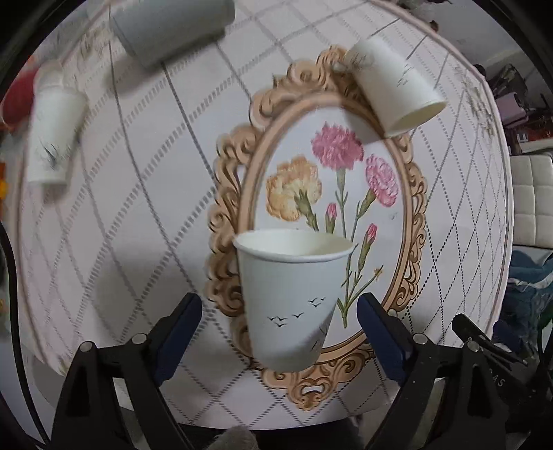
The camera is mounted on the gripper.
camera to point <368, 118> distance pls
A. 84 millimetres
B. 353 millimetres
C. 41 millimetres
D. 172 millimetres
D.
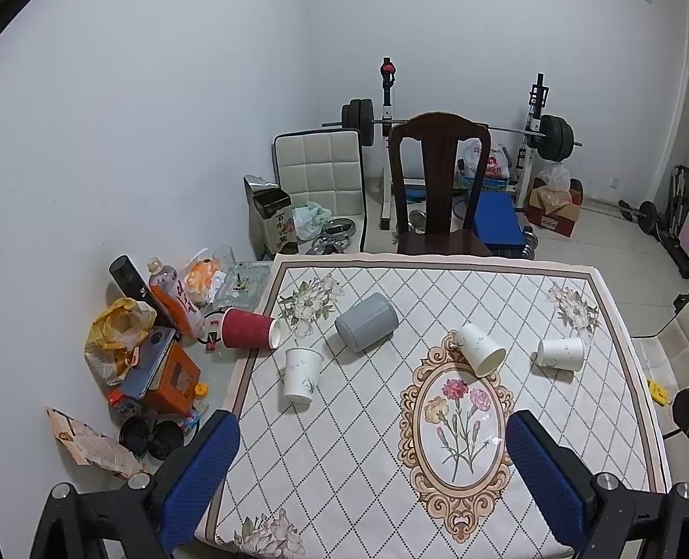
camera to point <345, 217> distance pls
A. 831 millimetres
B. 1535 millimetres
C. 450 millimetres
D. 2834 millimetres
B.
